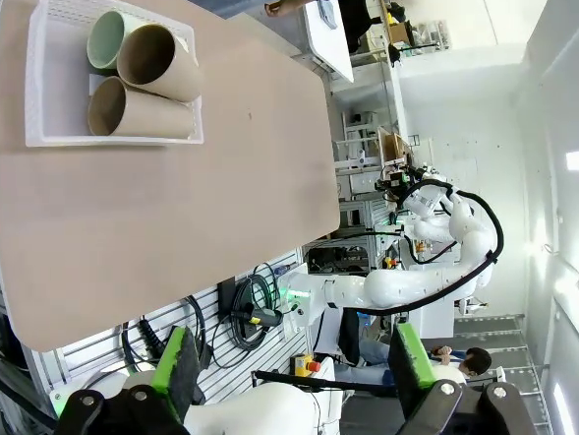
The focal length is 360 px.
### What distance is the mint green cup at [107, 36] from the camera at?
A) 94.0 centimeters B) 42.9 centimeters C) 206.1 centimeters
B) 42.9 centimeters

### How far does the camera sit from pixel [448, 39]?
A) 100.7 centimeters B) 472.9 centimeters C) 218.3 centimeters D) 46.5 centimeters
B) 472.9 centimeters

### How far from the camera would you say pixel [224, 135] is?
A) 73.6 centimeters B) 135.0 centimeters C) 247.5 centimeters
A) 73.6 centimeters

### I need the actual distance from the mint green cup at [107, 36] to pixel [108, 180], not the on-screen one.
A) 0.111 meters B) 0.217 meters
B) 0.217 meters

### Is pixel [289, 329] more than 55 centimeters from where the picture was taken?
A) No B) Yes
B) Yes

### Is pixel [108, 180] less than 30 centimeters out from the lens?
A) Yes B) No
B) No

